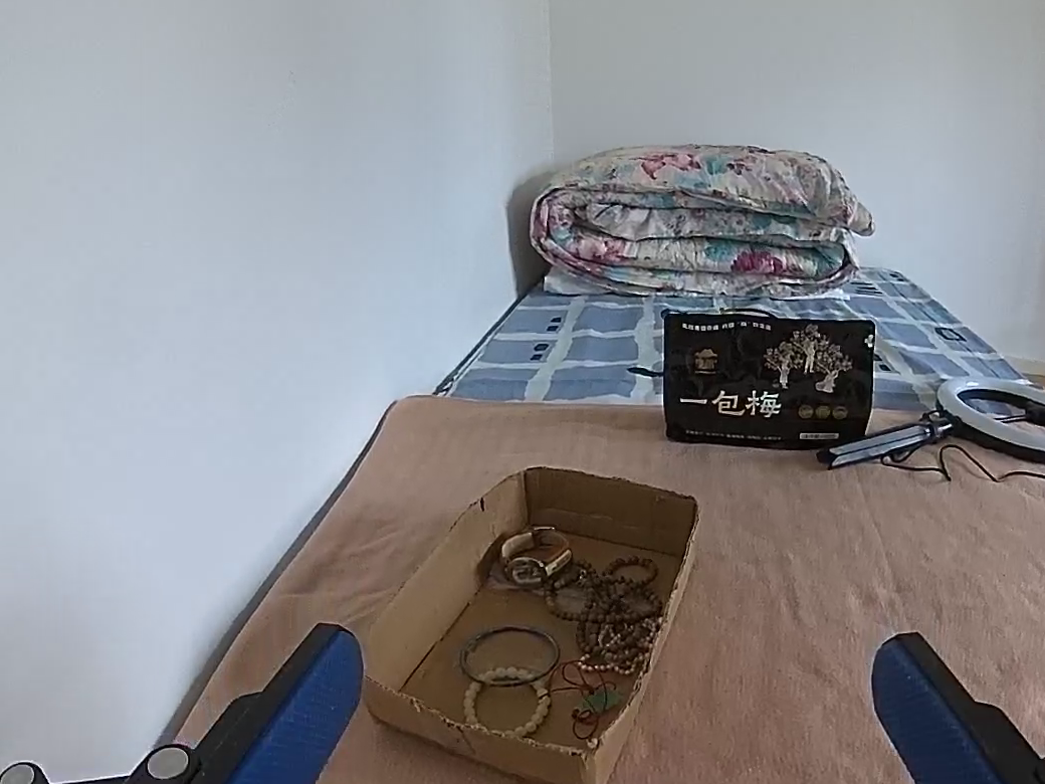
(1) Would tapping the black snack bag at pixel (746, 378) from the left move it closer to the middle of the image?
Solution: no
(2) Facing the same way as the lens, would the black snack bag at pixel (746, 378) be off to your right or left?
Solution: right
